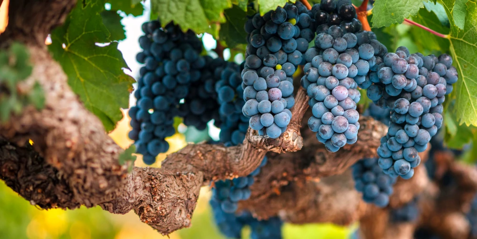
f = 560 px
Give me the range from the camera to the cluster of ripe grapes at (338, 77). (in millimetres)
approximately 612 millimetres
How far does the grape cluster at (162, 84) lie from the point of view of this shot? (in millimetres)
approximately 786 millimetres
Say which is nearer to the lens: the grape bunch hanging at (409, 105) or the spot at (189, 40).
the grape bunch hanging at (409, 105)
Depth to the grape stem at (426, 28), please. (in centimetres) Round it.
approximately 70 centimetres
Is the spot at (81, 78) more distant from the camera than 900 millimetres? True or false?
false
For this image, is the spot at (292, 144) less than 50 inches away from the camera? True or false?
true
